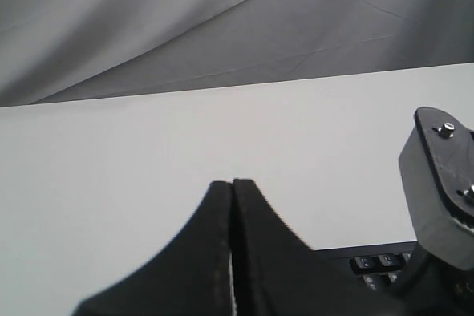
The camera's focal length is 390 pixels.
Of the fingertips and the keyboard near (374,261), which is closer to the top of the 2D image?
the fingertips
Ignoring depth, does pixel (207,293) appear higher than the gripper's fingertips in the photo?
no
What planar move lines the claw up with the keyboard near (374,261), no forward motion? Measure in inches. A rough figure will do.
right by 4 / down by 6
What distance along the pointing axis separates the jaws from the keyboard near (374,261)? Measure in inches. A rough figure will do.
6
